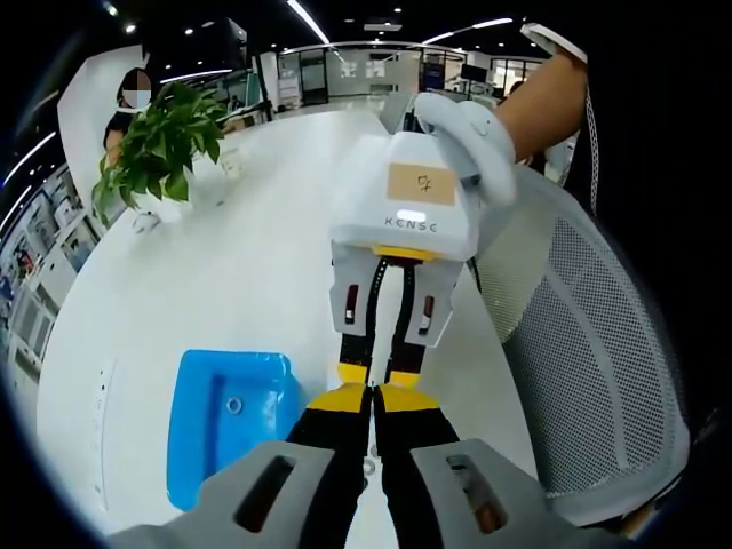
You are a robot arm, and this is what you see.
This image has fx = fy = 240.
How far from the camera would you say the spot at (446,206) is? Measure in cm. Reply in plain English. Somewhere near 8.4 centimetres.
How far from the camera would you say the spot at (431,474) is? Measure in cm. Reply in plain English. Somewhere near 4.2 centimetres.
How far from the camera would you say the spot at (253,238) is? Measure in cm. Reply in plain English. Somewhere near 38.4 centimetres.
